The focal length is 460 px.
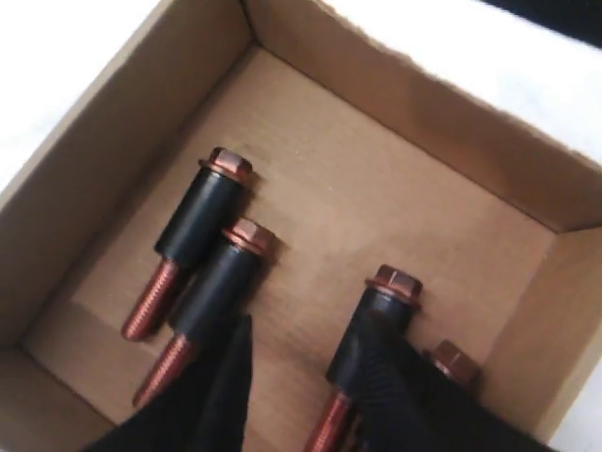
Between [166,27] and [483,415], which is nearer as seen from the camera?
[483,415]

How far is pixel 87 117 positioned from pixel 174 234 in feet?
0.155

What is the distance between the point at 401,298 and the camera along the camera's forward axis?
15.4 cm

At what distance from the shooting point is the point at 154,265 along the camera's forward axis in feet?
0.563

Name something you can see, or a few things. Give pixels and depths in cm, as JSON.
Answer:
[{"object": "box", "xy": [114, 189], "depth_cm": 16.6}]

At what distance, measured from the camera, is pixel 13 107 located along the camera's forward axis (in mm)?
179

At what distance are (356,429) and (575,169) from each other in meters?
0.109

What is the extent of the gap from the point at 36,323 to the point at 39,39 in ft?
0.361

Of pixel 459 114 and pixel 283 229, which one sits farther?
pixel 283 229

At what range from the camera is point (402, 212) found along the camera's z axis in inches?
6.83

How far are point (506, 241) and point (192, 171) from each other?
0.121m

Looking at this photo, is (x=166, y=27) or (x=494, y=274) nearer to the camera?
(x=166, y=27)

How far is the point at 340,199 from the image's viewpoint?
0.175m

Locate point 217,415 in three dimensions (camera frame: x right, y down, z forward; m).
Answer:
(-0.015, 0.036, 0.079)

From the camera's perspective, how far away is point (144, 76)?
0.144 meters

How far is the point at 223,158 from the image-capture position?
16.4 centimetres

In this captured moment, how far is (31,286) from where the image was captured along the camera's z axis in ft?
0.517

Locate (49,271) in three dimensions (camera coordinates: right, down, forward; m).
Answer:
(-0.089, 0.023, 0.162)
